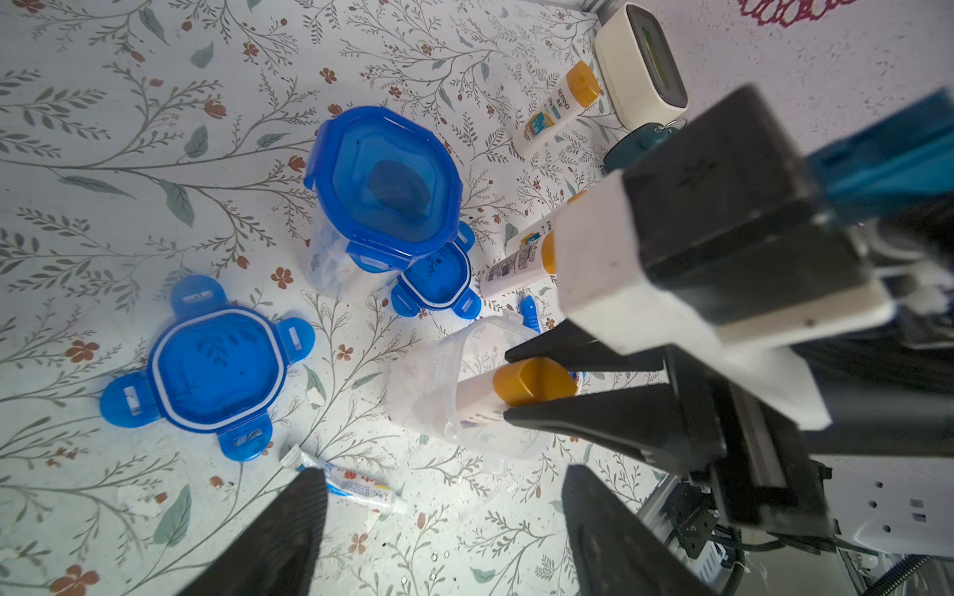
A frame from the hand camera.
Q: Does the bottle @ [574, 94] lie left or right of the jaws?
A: right
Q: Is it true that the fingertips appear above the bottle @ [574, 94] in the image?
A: no
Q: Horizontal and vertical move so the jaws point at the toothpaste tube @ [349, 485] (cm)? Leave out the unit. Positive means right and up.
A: [-7.9, -14.8]
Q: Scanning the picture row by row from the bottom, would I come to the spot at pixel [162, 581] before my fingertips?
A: yes
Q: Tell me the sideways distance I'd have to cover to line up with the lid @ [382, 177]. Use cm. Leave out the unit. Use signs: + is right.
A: -3.9
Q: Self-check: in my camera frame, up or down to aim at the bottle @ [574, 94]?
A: up
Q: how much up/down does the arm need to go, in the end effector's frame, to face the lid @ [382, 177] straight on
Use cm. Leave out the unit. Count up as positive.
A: 5.9
